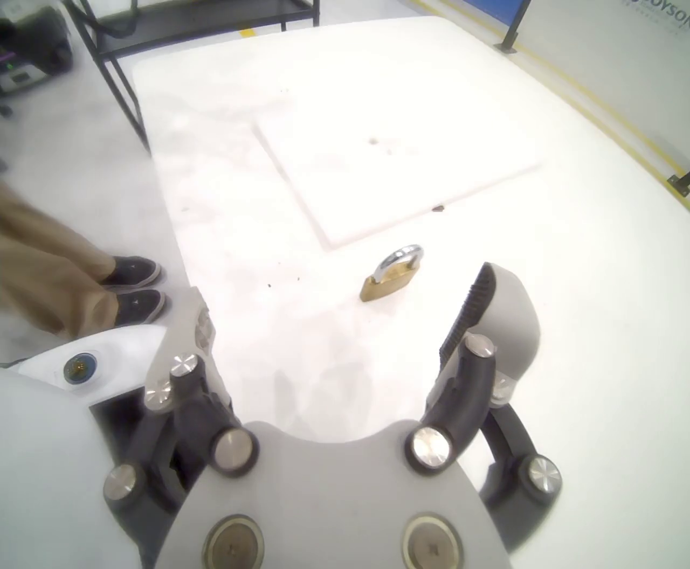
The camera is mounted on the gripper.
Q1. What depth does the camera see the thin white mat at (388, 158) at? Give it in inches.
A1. About 11.4 in

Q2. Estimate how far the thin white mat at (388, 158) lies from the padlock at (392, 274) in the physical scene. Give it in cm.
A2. About 16.2 cm

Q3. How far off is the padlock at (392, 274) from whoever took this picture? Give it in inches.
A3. About 7.7 in

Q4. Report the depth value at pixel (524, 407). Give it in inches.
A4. About 7.4 in

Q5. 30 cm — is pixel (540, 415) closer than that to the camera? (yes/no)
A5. Yes

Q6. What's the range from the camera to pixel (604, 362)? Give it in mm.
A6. About 207 mm

